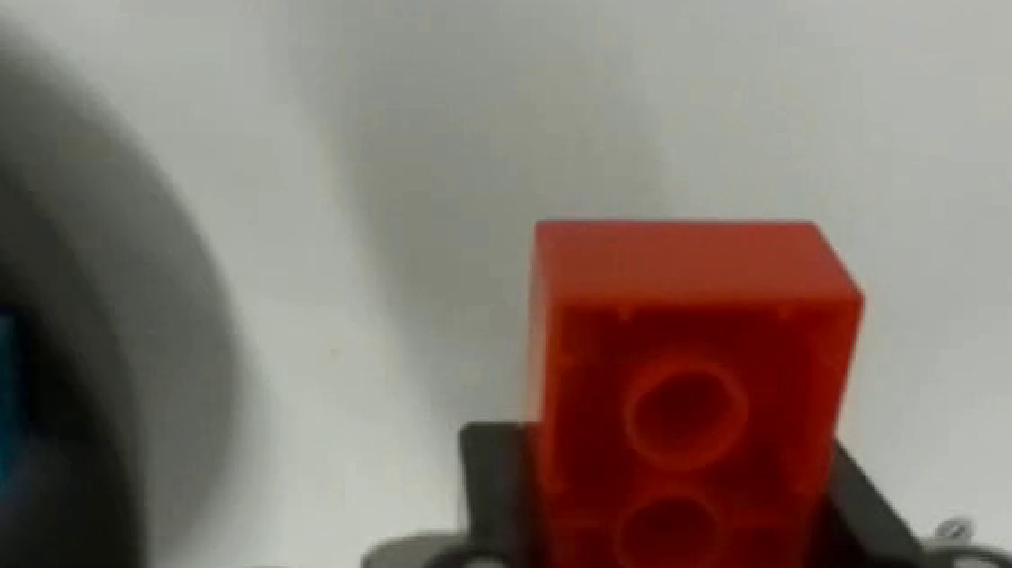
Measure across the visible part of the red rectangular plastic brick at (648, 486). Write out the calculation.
True size: about 3.3 cm
Edge pixels: (536, 485), (825, 488)
Size in the image = sqrt((825 - 536)^2 + (488 - 485)^2) = 289 px
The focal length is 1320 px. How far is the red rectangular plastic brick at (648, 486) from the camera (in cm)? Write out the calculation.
Depth = focal length * true size / size in the image = 1320 * 3.3 / 289 = 15.1 cm
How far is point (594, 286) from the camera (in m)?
0.142
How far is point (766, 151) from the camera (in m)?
0.242
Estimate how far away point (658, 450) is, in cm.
14.5
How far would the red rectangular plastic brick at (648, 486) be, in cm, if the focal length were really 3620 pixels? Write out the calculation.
Depth = focal length * true size / size in the image = 3620 * 3.3 / 289 = 41.3 cm
